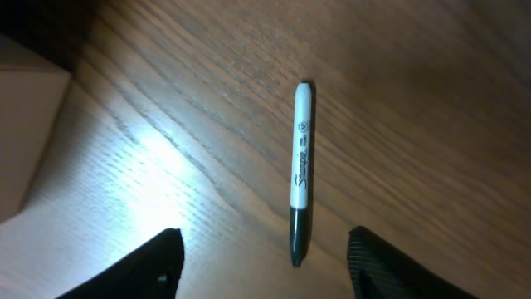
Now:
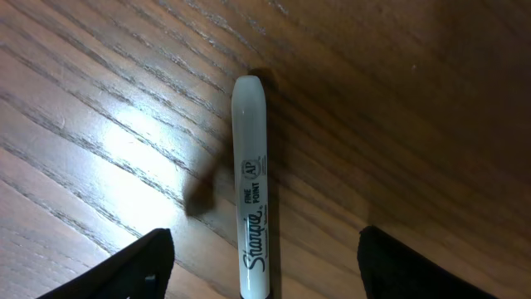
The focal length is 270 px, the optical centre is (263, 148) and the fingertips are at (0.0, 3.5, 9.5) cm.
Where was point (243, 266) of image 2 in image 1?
[294, 184]
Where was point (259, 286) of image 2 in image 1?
[302, 197]
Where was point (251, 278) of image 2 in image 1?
[299, 192]
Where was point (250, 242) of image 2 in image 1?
[299, 168]
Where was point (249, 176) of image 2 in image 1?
[302, 131]
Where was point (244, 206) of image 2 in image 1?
[298, 147]
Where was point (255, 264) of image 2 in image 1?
[301, 183]
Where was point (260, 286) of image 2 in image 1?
[303, 198]
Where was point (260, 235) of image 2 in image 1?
[305, 165]
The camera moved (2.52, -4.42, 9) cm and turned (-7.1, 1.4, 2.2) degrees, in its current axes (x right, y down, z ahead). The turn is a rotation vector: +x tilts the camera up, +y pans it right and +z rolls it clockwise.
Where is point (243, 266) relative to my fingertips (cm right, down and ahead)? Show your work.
In image 1: (294, 184)
Lens distortion: small
Corrected for the turn = (294, 184) rotated by (7.1, -1.4, -2.2) degrees = (288, 149)
Disparity in y = 149 - 266 = -117 px
Pixels from centre = 149 - 148 = 1 px
Depth = (focal length * move down - pixels from centre * move ahead) / disparity = (270 * (-4.42) - 1 * 9) / (-117) = (-1193.4 - 9) / (-117) = -1202.4 / (-117) = 10.3 cm
Right of the camera = (x - centre x) * depth / focal length = (243 - 263) * 10.3 / 270 = -0.8 cm
Down from the camera = (y - centre y) * depth / focal length = (266 - 148) * 10.3 / 270 = 4.5 cm
From the fingertips = (right, down, depth) - fingertips = (-0.8, 4.5, 10.3) - (0.0, 3.5, 9.5) = (-0.8, 1.0, 0.8) cm
Between the fingers? maybe
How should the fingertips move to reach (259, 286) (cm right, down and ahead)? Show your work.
In image 1: (302, 197)
Lens distortion: small
Corrected for the turn = (302, 197) rotated by (7.1, -1.4, -2.2) degrees = (296, 162)
Disparity in y = 162 - 286 = -124 px
Pixels from centre = 162 - 148 = 14 px
Depth = (focal length * move down - pixels from centre * move ahead) / disparity = (270 * (-4.42) - 14 * 9) / (-124) = (-1193.4 - 126) / (-124) = -1319.4 / (-124) = 10.6 cm
Right of the camera = (x - centre x) * depth / focal length = (259 - 263) * 10.6 / 270 = -0.2 cm
Down from the camera = (y - centre y) * depth / focal length = (286 - 148) * 10.6 / 270 = 5.4 cm
From the fingertips = (right, down, depth) - fingertips = (-0.2, 5.4, 10.6) - (0.0, 3.5, 9.5) = (-0.2, 1.9, 1.1) cm
Between the fingers? no
